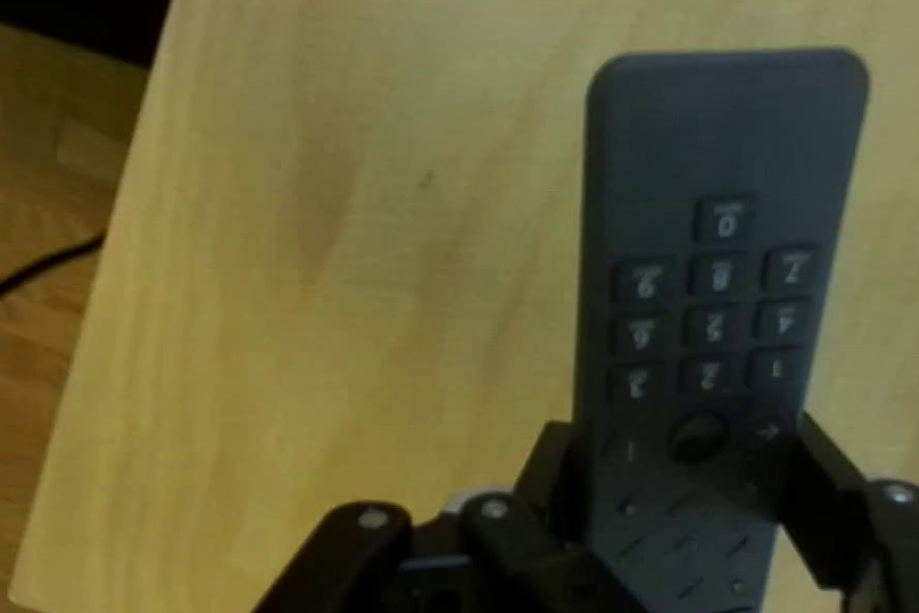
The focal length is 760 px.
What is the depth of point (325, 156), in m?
0.23
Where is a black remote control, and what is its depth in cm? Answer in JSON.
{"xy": [722, 130], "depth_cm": 11.8}
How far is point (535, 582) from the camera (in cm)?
9.9
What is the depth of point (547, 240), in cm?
23.0
